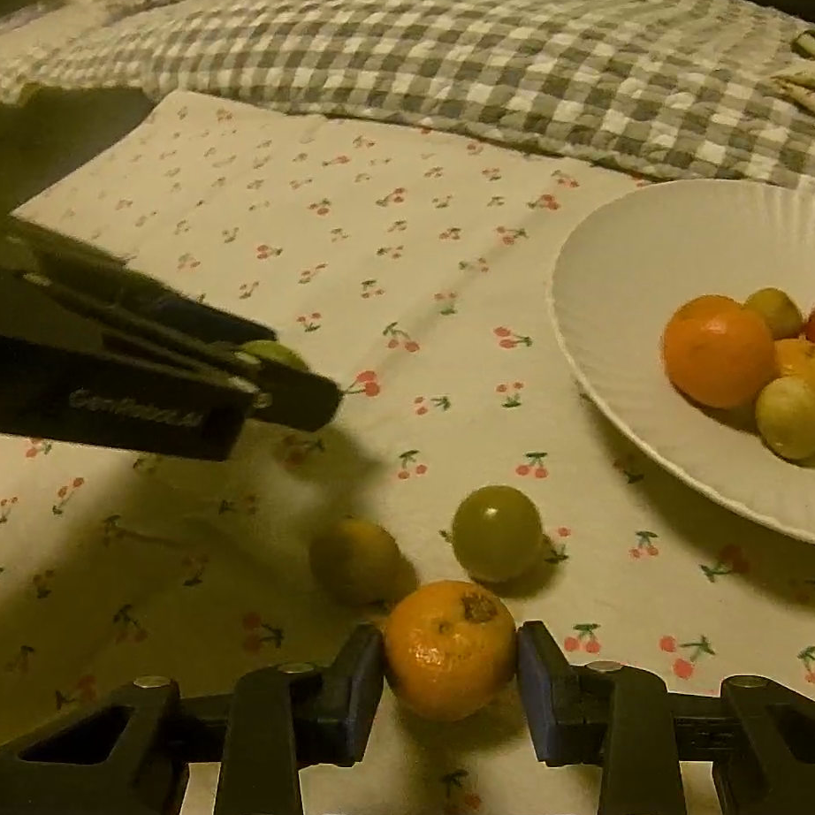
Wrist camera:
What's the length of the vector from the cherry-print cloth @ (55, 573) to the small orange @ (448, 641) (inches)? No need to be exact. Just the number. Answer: 7
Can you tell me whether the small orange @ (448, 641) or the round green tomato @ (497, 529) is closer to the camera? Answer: small orange
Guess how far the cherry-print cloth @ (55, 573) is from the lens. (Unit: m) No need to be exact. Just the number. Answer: 0.21
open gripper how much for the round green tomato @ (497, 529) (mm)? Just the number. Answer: 26
